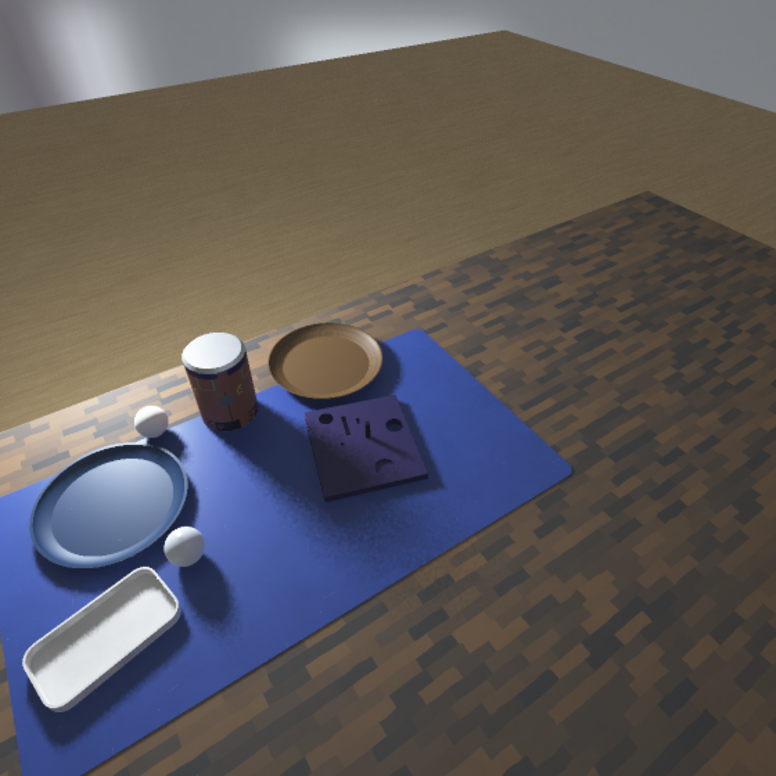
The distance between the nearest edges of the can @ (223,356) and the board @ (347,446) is 6 cm.
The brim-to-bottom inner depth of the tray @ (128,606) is 1 cm.
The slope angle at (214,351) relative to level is 0°.
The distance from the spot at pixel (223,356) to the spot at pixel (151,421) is 13 cm.
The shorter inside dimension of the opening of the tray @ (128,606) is 7 cm.
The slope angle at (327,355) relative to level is 0°.
